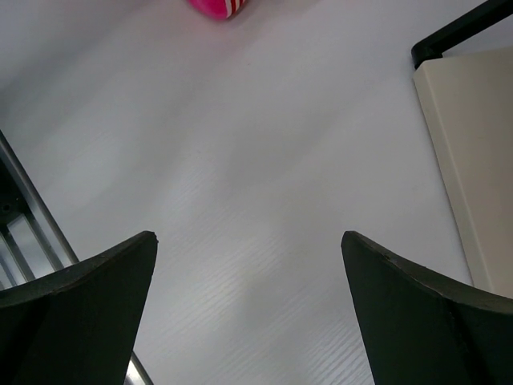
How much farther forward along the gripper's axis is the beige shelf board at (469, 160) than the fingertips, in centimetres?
11.9 centimetres

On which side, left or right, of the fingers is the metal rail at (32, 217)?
left

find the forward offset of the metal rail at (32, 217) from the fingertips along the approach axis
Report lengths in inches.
4.6 inches

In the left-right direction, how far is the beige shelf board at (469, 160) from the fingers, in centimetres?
19.3 centimetres to the right

